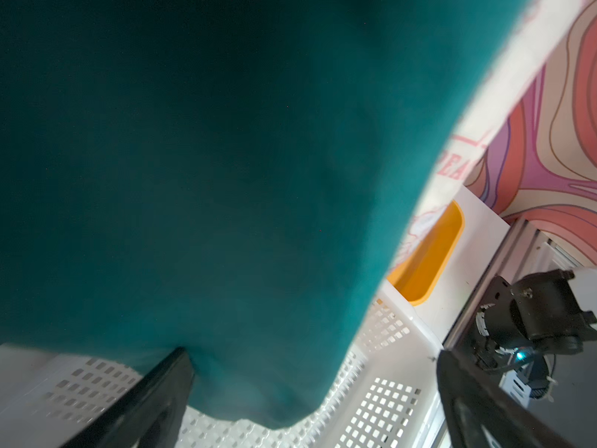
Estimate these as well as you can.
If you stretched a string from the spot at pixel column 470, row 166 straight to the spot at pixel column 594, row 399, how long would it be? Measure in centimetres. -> 57.0 cm
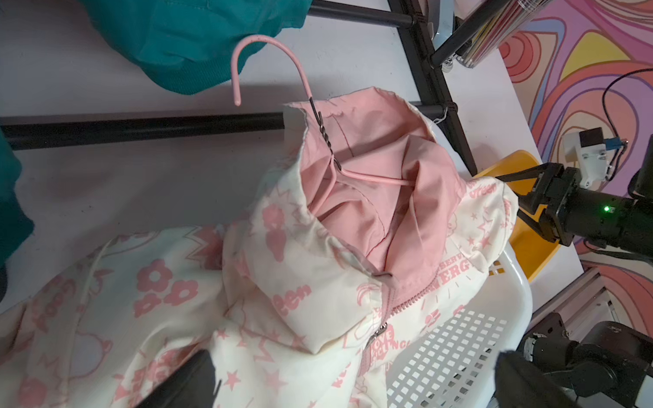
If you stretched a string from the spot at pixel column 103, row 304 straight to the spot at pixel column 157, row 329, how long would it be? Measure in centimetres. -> 2.9 cm
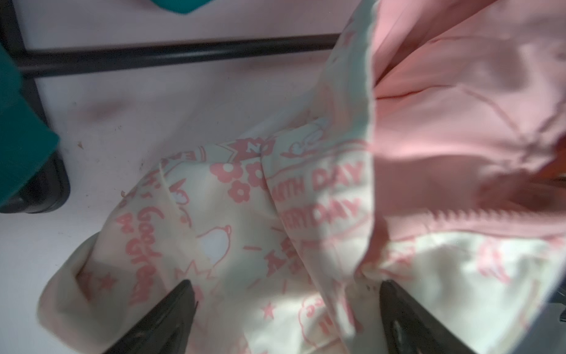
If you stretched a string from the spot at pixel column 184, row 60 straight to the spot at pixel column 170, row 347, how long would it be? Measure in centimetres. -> 24.3 cm
